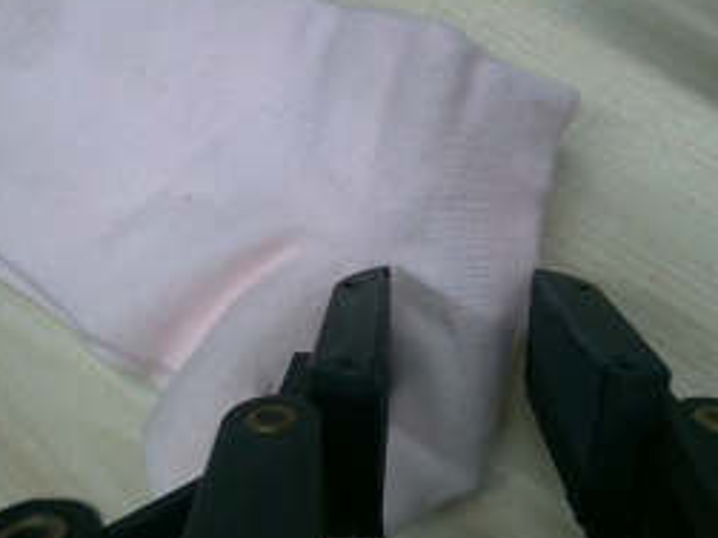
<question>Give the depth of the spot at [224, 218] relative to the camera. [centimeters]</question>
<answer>11.0 centimeters</answer>
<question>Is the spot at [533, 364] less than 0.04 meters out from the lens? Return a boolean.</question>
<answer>false</answer>
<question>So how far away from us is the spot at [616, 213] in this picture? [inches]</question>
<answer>4.5 inches</answer>
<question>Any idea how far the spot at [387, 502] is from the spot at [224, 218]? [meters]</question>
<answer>0.055 meters</answer>
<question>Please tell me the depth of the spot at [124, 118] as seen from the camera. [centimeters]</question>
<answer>13.8 centimeters</answer>
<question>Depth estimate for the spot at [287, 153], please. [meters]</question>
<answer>0.109 meters</answer>
